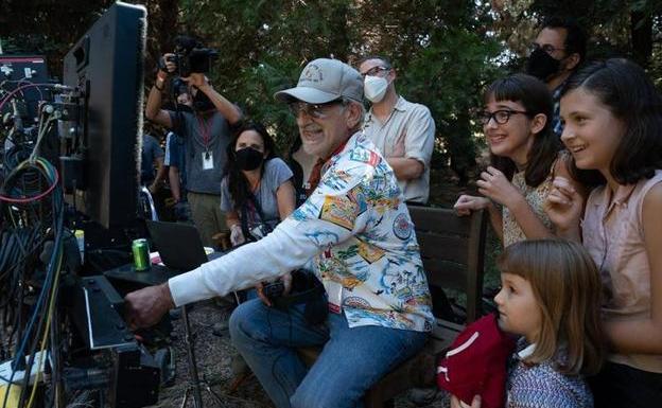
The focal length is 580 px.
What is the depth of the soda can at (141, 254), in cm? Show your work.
Opposite edges: (139, 238), (143, 270)
True size ~ 13.4 cm
Apparent size = sqrt((143 - 139)**2 + (270 - 238)**2) = 32 px
Distance from the camera = focal length * true size / apparent size = 580 * 13.4 / 32 = 242.9 cm
